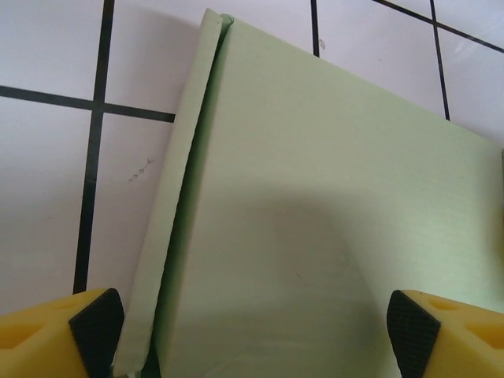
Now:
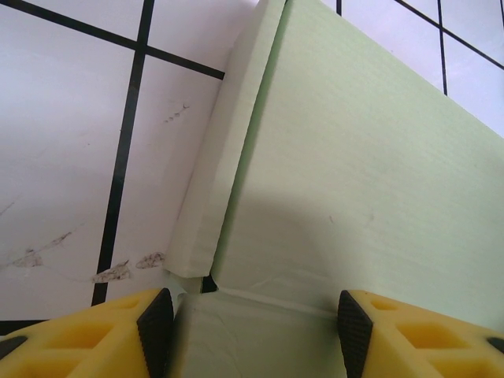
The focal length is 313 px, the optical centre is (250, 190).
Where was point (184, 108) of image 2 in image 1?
[149, 162]
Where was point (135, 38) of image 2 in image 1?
[90, 98]
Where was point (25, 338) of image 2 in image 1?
on the gripper
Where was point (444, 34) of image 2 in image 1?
[439, 29]
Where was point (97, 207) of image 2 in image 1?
[64, 281]
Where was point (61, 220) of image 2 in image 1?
[28, 301]
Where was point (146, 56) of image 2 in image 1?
[105, 114]
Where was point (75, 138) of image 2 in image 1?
[36, 213]
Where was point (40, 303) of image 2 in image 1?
out of view
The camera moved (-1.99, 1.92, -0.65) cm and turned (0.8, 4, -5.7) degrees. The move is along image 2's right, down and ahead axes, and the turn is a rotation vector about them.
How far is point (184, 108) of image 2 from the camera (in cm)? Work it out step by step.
Same point in image 1: (149, 162)
Lens distortion: small
With the camera's turn undone = (149, 162) rotated by (-0.8, -4, 5.7) degrees = (128, 155)
Disparity in x = 128 − 184 = -56 px
Pixels from centre = 128 − 250 = -122 px
Depth = (focal length × move right − pixels from centre × move ahead) ÷ disparity = (313 × (-1.99) − (-122) × (-0.65)) ÷ (-56) = (-622.87 − 79.3) ÷ (-56) = -702.17 ÷ (-56) = 12.5 cm
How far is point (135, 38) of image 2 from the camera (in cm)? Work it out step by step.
Same point in image 1: (90, 98)
Lens distortion: small
With the camera's turn undone = (90, 98) rotated by (-0.8, -4, 5.7) degrees = (72, 82)
Disparity in x = 72 − 135 = -63 px
Pixels from centre = 72 − 250 = -178 px
Depth = (focal length × move right − pixels from centre × move ahead) ÷ disparity = (313 × (-1.99) − (-178) × (-0.65)) ÷ (-63) = (-622.87 − 115.7) ÷ (-63) = -738.57 ÷ (-63) = 11.7 cm
